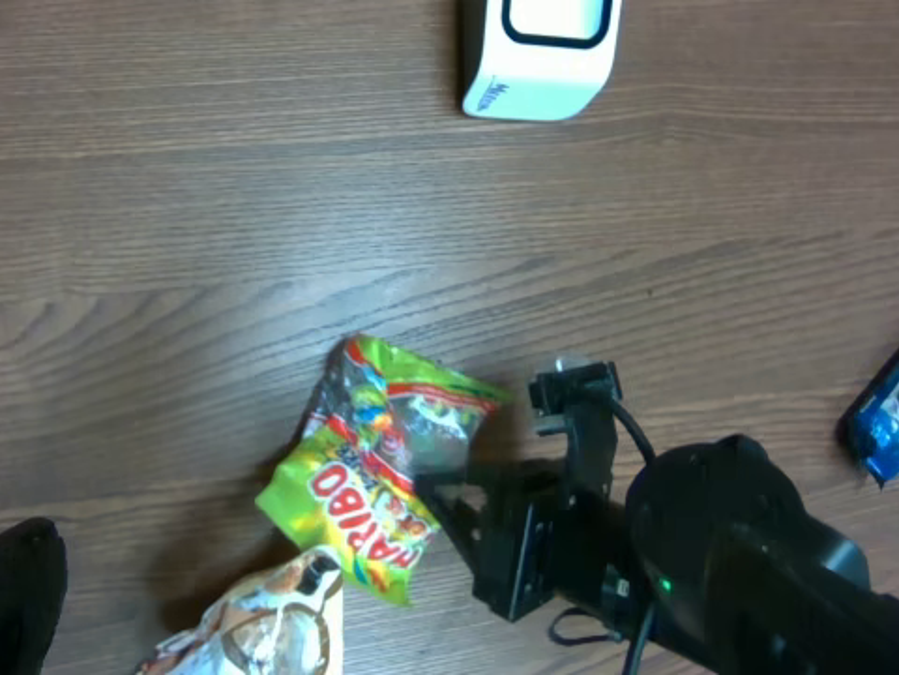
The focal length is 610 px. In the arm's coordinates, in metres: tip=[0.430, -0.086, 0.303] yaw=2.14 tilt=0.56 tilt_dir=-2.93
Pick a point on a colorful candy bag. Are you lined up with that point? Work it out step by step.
Colorful candy bag: at (401, 411)
Going straight down, the gripper lands at: (275, 420)
Offset right in the image: about 0.076 m
Offset up in the image: about 0.007 m
Image right, in the arm's axes = (cos(yaw), sin(yaw)) = (cos(2.14), sin(2.14)) = (-0.539, 0.842)
Image up, in the arm's axes = (-sin(yaw), cos(yaw)) = (-0.842, -0.539)
Move = offset right * image right + offset up * image up = 0.076 * (-0.539, 0.842) + 0.007 * (-0.842, -0.539) = (-0.047, 0.060) m
New position = tip + move = (0.430, -0.086) + (-0.047, 0.060) = (0.383, -0.026) m
Length of the move = sqrt((-0.047)^2 + 0.060^2) = 0.076 m
Lined up (within 0.02 m)? 0.076 >= 0.02, so no
